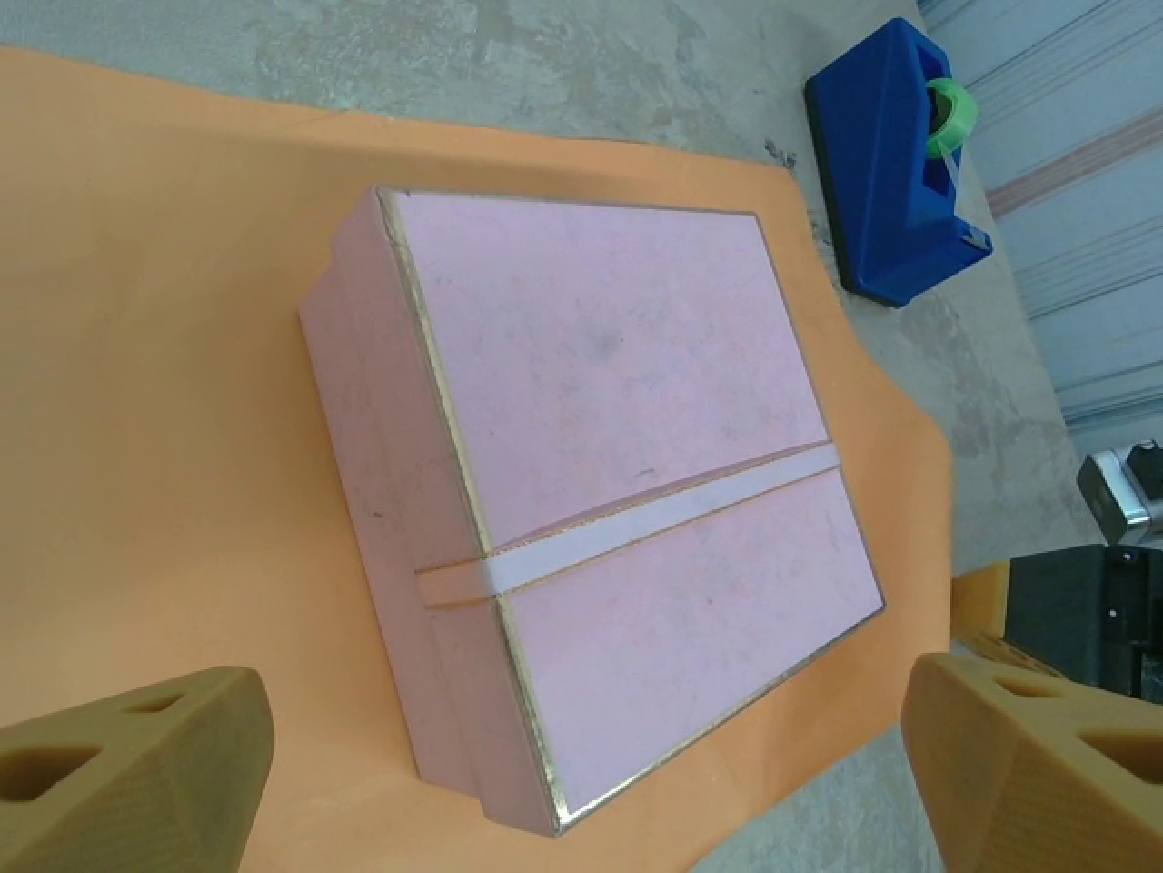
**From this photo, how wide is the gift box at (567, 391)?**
15.6 cm

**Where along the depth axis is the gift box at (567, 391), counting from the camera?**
18.0 cm

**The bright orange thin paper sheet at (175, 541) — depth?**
17.9 cm

